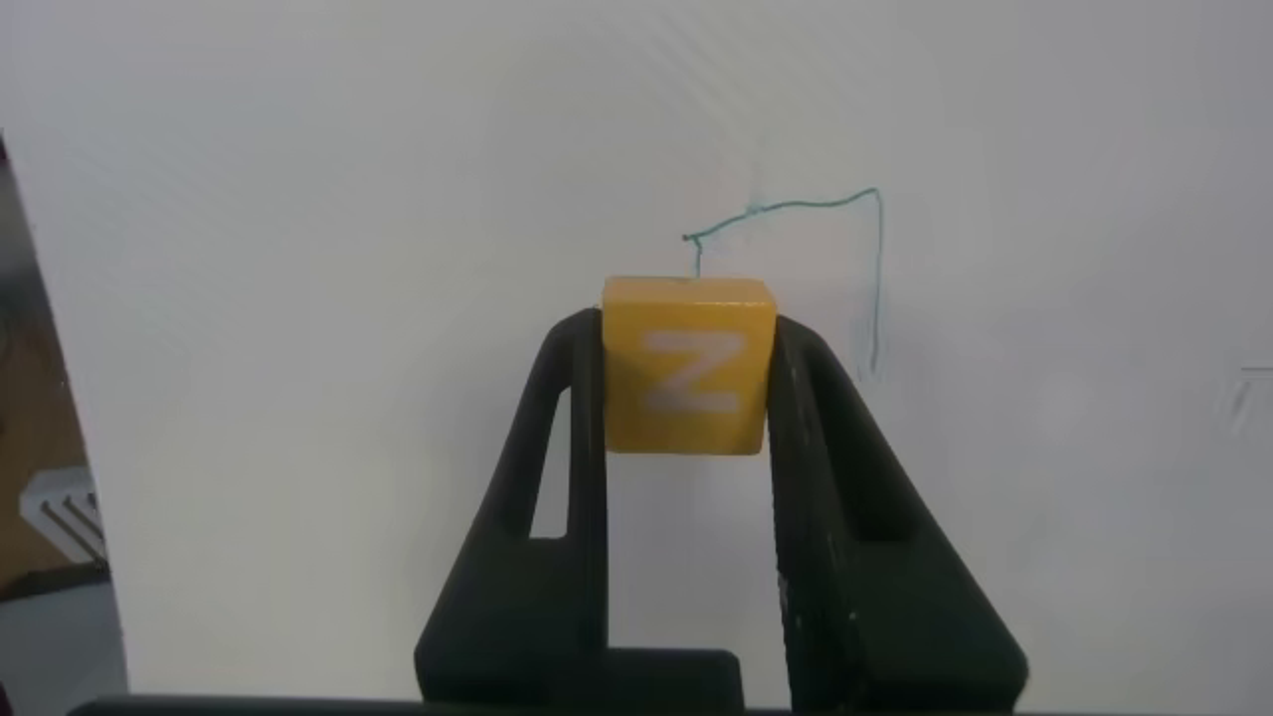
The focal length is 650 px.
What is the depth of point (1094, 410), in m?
0.188
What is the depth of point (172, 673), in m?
0.209
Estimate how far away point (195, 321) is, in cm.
17.0
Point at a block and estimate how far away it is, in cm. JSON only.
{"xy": [687, 327], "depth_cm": 11.2}
